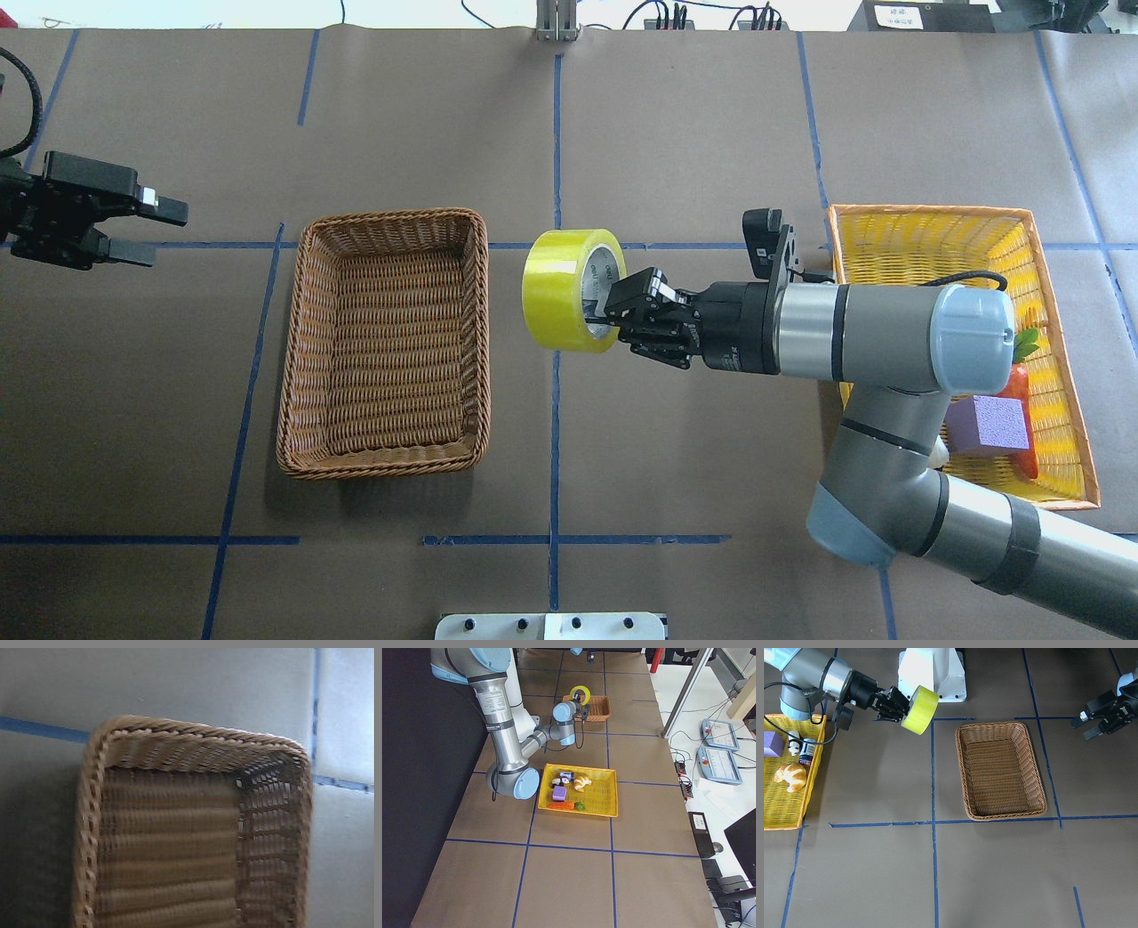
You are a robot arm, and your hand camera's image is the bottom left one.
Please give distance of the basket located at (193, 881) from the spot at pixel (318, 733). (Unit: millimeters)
264

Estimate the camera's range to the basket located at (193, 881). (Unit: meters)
0.473

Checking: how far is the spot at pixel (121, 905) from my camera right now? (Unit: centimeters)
41.6

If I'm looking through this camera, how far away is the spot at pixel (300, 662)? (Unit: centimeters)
59.6

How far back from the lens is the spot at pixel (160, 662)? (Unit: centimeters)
45.8

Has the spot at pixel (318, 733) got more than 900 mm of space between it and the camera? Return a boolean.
False

